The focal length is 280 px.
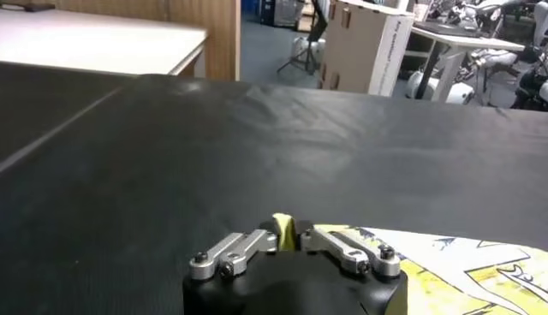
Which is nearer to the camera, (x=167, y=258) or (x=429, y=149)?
(x=167, y=258)

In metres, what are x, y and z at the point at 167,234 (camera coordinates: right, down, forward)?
(-0.088, 0.063, 0.230)

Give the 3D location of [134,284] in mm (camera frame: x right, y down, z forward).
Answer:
(-97, 86, 192)

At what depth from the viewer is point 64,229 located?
8.93 inches

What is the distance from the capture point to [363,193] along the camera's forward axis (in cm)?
29.1

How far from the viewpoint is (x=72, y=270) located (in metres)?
0.197

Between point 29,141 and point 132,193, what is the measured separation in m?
0.177

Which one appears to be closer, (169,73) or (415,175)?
(415,175)

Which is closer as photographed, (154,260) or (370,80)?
(154,260)

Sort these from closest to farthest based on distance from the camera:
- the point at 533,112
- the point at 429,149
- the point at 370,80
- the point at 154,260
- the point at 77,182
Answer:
the point at 154,260, the point at 77,182, the point at 429,149, the point at 533,112, the point at 370,80

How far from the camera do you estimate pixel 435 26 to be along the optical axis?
1469 mm

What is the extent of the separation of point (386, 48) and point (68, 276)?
116.2cm

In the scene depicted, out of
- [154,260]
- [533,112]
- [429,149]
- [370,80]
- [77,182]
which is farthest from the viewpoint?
[370,80]

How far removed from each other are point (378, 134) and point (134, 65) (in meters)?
0.551

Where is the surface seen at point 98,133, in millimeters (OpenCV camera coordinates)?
(-224, -31, 356)

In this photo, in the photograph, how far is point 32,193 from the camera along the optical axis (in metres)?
0.258

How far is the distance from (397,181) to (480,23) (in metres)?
2.851

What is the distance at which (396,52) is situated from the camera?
108.6cm

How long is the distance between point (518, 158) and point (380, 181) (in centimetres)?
21.9

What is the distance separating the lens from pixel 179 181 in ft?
0.949

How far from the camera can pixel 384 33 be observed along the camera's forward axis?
3.409ft

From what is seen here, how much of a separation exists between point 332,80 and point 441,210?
4.631 ft

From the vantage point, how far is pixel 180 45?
33.17 inches
